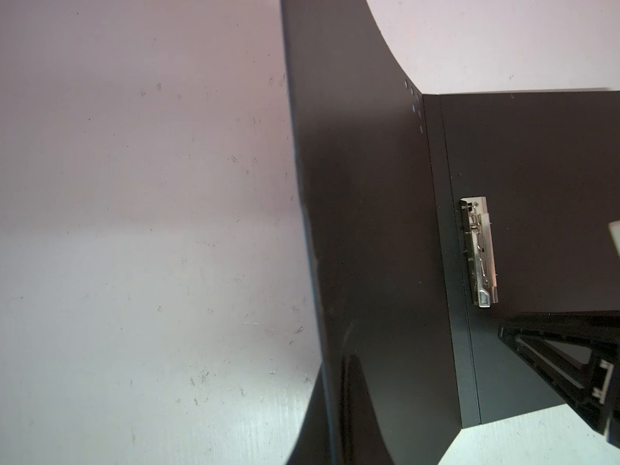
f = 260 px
- What's farther from the viewpoint: the spot at pixel x=117, y=337 or the spot at pixel x=481, y=17? Return JSON.
- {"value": "spot at pixel x=481, y=17"}
- Tell me how far into the scene the spot at pixel x=137, y=413 sits, measured from the camera. Report lengths in mm. Return JSON.
- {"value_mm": 214}
- When you look at this photo, can you tell me which of the two, the spot at pixel x=31, y=347 or the folder located at x=542, y=169, is positioned farther away from the camera that took it? Return JSON.
- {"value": "folder located at x=542, y=169"}
- Compute the depth of the spot at pixel x=221, y=288 in camera coordinates. Report lengths in mm. Return JSON.
- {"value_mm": 227}
- Tell me how far into the scene the spot at pixel x=551, y=445 sits, measured from the camera. Report lengths in mm. Return JSON.
- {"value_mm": 243}
- Taking depth into account, what's the distance between the spot at pixel x=221, y=288 and the folder located at x=542, y=169, in mm? Return JSON.
- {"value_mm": 334}
- Please tell me the depth of the spot at pixel x=25, y=209 as seen from the camera. Report lengths in mm. Return JSON.
- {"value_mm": 219}
